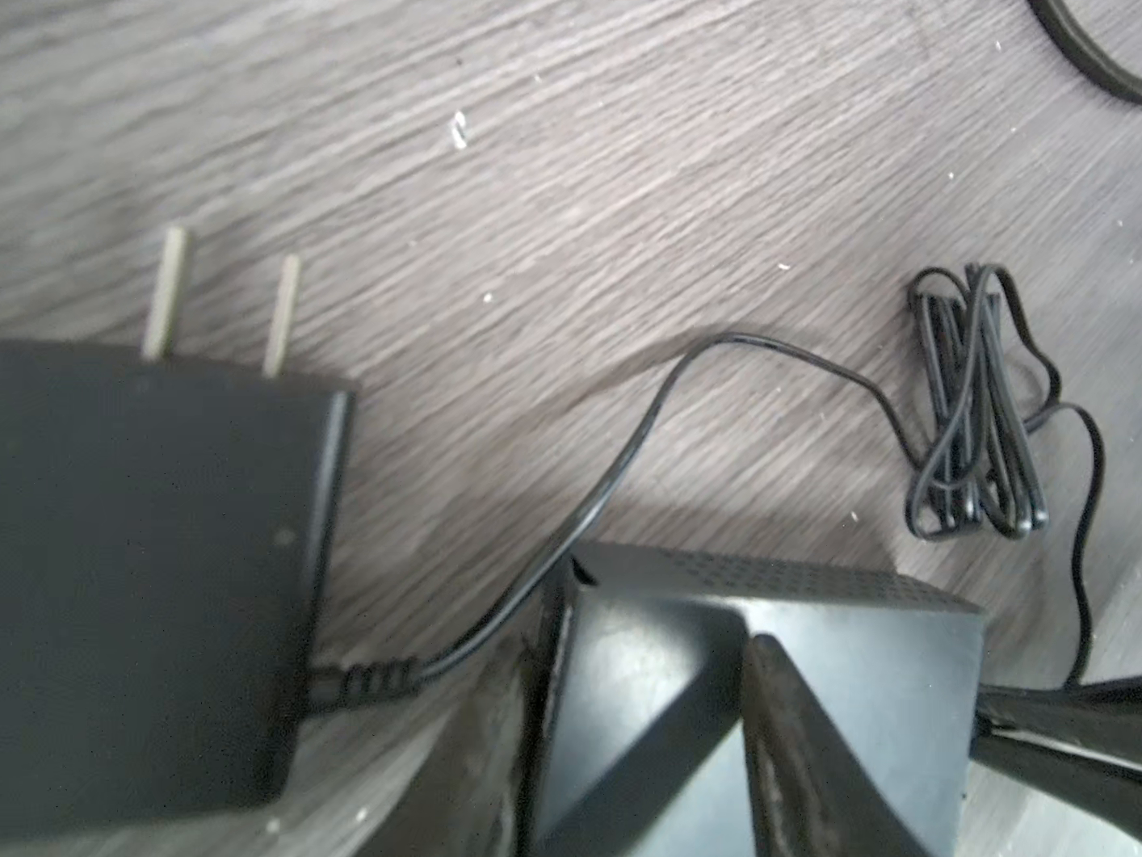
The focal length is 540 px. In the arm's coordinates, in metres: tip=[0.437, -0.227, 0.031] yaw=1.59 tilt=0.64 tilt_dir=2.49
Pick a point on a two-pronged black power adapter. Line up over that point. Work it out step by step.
Two-pronged black power adapter: at (118, 586)
Where the gripper would land: (629, 676)
Gap right in the picture ~ -0.065 m
Gap up in the picture ~ 0.028 m
Picture right, in the arm's axes = (cos(yaw), sin(yaw)) = (cos(1.59), sin(1.59)) = (-0.019, 1.000)
Picture up, in the arm's axes = (-sin(yaw), cos(yaw)) = (-1.000, -0.019)
Move = gap right * picture right + gap up * picture up = -0.065 * (-0.019, 1.000) + 0.028 * (-1.000, -0.019) = (-0.027, -0.066) m
Target = tip + move = (0.437, -0.227) + (-0.027, -0.066) = (0.410, -0.293) m
Length of the move = sqrt((-0.027)**2 + (-0.066)**2) = 0.071 m
Lined up before moving (within 0.02 m)? 0.071 >= 0.02, so no
